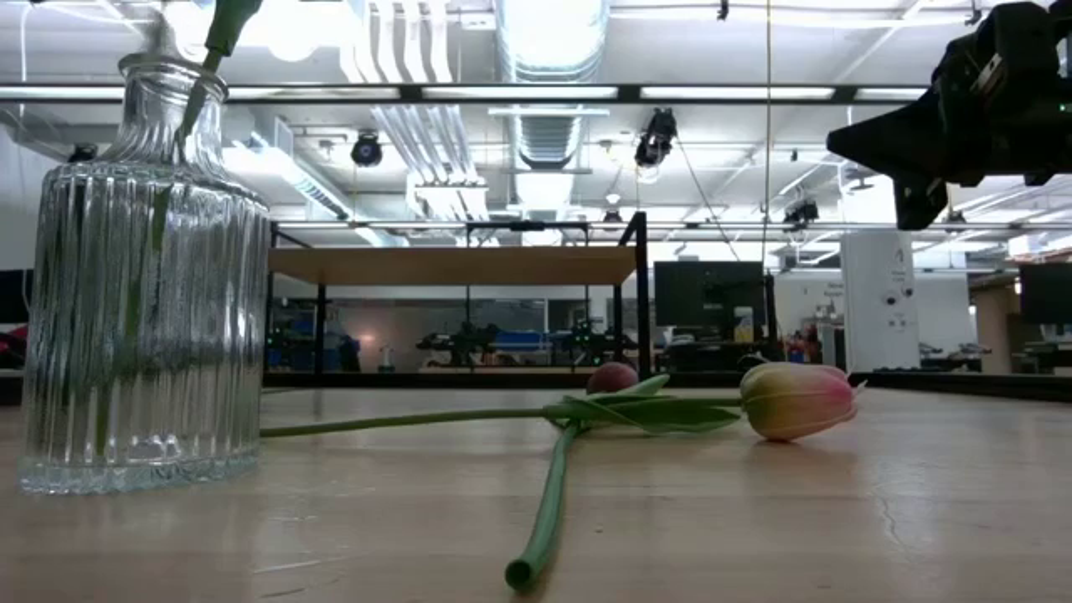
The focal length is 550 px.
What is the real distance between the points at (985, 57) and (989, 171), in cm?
8.3
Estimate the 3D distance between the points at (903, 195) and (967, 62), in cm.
11.2
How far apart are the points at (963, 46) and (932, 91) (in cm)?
4.9
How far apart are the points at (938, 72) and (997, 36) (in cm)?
12.3
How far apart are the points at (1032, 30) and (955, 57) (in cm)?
10.7
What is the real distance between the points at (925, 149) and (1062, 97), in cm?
8.7
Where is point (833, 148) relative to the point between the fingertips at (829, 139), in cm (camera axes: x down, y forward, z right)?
0.7, -0.2, 0.2
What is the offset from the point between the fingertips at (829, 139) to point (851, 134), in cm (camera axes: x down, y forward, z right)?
0.0, -1.1, 1.0
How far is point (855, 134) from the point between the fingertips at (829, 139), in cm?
1.8
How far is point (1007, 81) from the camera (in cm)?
31.6
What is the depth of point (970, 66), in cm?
40.4
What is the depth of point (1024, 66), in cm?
31.1
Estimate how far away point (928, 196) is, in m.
0.459
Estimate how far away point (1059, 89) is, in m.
0.372
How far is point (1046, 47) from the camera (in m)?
0.312
